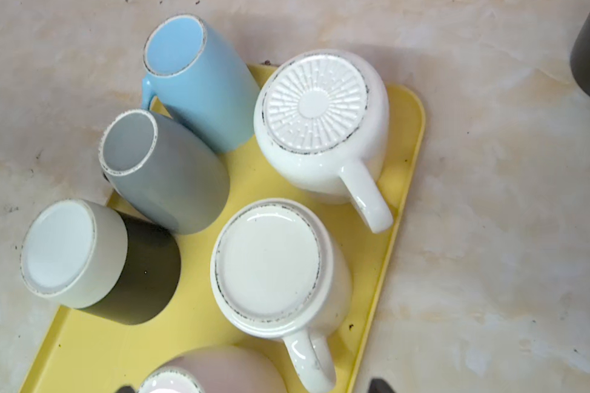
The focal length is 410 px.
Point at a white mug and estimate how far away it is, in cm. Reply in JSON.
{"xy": [320, 110], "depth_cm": 27.3}
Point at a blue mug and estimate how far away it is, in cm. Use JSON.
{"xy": [199, 77], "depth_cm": 31.4}
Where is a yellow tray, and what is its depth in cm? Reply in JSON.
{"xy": [98, 352], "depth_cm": 36.6}
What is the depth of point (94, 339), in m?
0.37
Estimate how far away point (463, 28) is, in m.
0.36
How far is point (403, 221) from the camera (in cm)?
31.5
